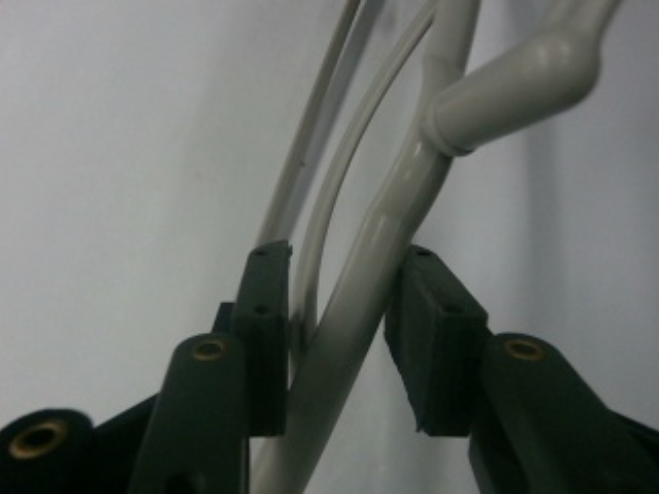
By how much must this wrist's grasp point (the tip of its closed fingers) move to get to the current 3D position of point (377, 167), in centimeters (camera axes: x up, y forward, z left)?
(4.0, 7.4, -1.7)

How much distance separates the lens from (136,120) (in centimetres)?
25.9

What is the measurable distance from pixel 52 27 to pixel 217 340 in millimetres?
393

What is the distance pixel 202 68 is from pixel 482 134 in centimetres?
22.3

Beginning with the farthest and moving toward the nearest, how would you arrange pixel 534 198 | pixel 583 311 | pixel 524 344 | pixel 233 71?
1. pixel 233 71
2. pixel 534 198
3. pixel 583 311
4. pixel 524 344

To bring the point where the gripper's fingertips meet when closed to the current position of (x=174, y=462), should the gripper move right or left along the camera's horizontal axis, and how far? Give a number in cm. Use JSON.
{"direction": "left", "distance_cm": 2.0}

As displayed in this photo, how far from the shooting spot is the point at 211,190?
0.215 metres

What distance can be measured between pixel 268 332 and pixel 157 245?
0.153 metres

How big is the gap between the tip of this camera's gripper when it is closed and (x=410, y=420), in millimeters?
60

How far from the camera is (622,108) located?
0.537ft

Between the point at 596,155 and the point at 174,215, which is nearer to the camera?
the point at 596,155

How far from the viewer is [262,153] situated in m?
0.213

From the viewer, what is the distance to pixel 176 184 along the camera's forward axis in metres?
0.225

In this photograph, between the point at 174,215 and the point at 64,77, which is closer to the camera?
the point at 174,215

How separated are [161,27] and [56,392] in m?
0.233

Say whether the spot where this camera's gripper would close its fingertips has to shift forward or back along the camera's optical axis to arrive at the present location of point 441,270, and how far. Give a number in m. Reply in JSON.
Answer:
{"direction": "back", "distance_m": 0.022}

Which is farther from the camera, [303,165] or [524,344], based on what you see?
[303,165]

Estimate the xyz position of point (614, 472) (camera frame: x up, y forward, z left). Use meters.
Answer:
(-0.025, 0.050, -0.031)

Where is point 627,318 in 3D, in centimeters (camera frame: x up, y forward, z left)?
(-2.1, 13.6, -8.7)

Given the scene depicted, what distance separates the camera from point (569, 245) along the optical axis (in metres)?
0.150

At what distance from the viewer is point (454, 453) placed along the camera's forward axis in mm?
136

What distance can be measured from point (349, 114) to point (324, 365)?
141 mm

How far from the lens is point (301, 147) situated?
0.206 metres

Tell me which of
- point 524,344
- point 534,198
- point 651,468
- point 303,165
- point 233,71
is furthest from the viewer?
point 233,71

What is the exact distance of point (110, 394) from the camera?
18.4cm

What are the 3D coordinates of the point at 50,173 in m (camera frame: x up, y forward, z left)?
(0.046, 0.267, 0.174)

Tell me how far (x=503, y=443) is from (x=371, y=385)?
8.9 cm
